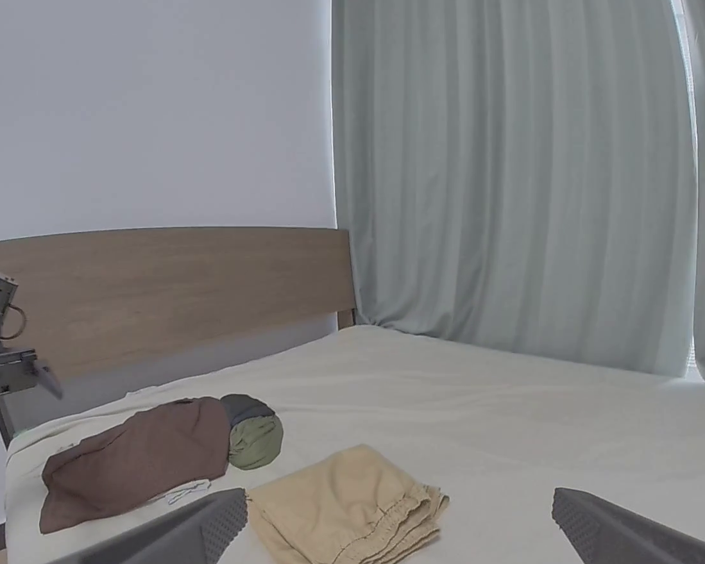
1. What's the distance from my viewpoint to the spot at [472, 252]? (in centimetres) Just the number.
129
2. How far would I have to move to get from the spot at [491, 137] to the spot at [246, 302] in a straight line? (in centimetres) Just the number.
112
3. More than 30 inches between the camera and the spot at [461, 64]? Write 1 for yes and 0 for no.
1
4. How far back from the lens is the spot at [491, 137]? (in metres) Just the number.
1.16
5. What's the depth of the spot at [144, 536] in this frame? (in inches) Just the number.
2
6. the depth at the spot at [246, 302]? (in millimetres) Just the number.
1250
